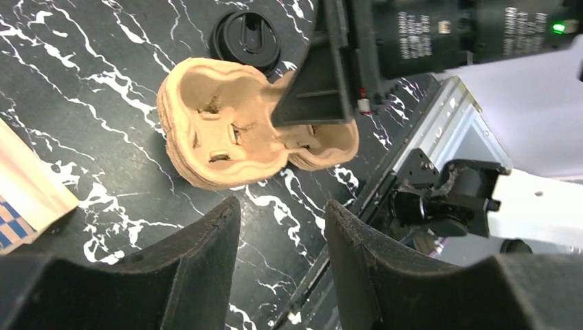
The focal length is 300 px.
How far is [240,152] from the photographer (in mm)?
284

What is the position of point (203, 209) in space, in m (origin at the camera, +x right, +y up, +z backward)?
(-0.092, -0.046, -0.332)

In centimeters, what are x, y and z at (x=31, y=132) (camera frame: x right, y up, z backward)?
(-23.6, 3.3, -27.1)

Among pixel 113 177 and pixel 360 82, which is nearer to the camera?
pixel 360 82

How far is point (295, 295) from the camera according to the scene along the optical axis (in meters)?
0.37

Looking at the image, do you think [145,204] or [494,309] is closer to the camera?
[494,309]

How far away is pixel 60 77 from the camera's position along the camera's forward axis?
11.27 inches

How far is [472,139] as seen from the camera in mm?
565

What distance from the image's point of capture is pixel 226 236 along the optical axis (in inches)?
4.56

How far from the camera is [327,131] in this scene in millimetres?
316

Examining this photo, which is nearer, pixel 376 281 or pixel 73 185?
pixel 376 281

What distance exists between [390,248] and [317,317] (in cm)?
34.0

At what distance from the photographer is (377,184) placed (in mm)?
446

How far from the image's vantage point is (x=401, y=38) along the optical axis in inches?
7.56

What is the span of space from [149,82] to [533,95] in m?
0.60

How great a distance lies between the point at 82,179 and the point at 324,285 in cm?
30.1

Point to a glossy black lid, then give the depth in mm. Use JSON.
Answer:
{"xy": [246, 38], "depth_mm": 352}

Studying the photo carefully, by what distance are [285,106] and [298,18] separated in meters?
0.23
